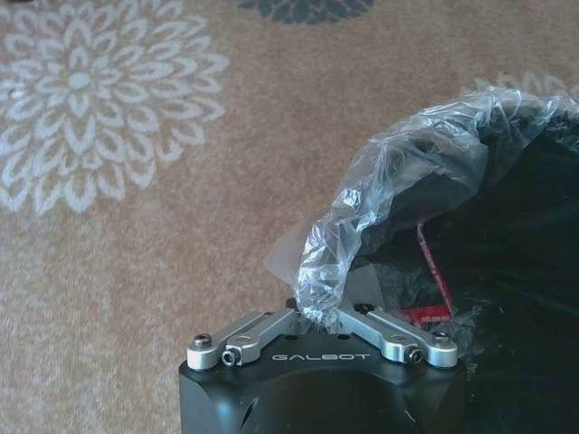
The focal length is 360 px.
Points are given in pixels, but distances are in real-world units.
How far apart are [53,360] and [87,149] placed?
27.6cm

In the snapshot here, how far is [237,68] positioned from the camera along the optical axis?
568 mm

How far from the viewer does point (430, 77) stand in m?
0.589

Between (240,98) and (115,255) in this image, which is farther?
(240,98)

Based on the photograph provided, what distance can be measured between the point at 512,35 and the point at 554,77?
10.7 cm

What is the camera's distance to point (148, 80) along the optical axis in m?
0.547

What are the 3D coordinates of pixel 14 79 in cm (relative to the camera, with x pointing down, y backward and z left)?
(-21.6, -53.0, 41.5)

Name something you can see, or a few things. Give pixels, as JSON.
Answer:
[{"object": "clear bag", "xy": [379, 191]}]

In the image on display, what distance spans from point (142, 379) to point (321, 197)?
313mm

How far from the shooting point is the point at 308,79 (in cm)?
57.0

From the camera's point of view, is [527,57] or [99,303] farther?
[527,57]

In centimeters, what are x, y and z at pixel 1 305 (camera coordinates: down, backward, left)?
(9.7, -41.4, 33.9)

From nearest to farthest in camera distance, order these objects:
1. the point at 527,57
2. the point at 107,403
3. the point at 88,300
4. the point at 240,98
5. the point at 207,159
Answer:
the point at 107,403, the point at 88,300, the point at 207,159, the point at 240,98, the point at 527,57

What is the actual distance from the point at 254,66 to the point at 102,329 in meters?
0.440

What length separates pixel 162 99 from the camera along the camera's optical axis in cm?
53.6

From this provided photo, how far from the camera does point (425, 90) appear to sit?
578mm

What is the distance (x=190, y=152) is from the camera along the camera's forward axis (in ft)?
1.661

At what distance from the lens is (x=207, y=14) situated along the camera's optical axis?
607 millimetres
